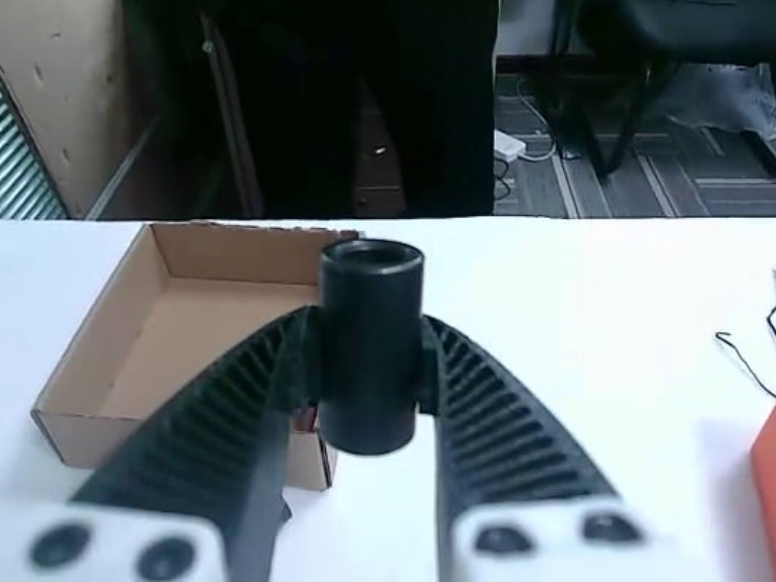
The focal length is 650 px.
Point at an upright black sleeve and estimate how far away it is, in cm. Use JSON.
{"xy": [372, 299], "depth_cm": 11.7}
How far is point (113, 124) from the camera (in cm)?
130.1
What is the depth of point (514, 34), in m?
1.819
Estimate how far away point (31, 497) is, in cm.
34.3
